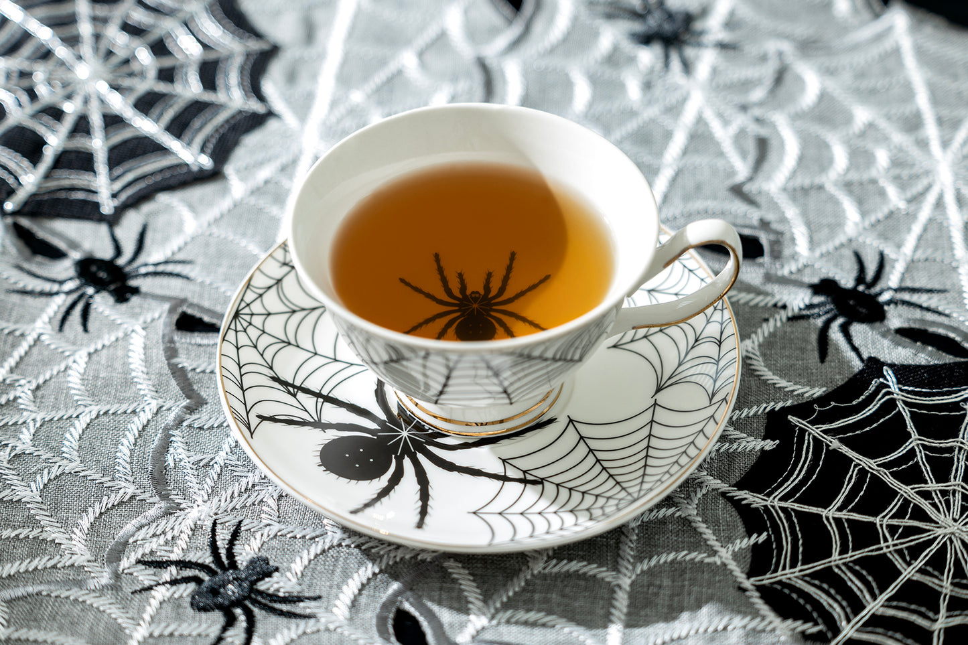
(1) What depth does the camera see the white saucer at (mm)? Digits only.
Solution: 226
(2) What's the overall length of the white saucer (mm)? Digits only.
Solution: 134
